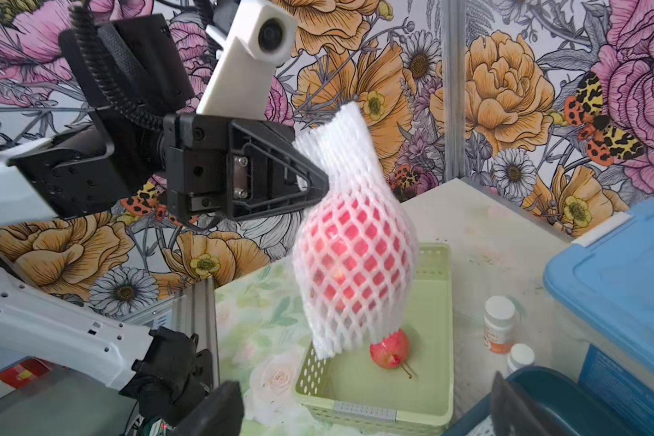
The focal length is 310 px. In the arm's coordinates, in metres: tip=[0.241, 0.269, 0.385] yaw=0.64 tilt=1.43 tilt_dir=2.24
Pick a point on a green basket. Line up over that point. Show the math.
Green basket: pixel (352, 392)
Spot straight below the gripper: below the picture
Offset right in the picture ≈ -0.093 m
Offset up in the picture ≈ 0.196 m
Picture right, in the arm's axes = (cos(yaw), sin(yaw)) = (cos(0.64), sin(0.64)) = (0.802, 0.597)
Picture up, in the arm's axes = (-sin(yaw), cos(yaw)) = (-0.597, 0.802)
Move = offset right × picture right + offset up × picture up = -0.093 × (0.802, 0.597) + 0.196 × (-0.597, 0.802) = (-0.192, 0.102) m
Goal = tip + move = (0.241, 0.269) + (-0.192, 0.102) = (0.049, 0.371) m
Length of the move = √((-0.192)² + 0.102²) = 0.217 m
Lined up before moving (within 0.02 m)? 0.217 ≥ 0.02, so no
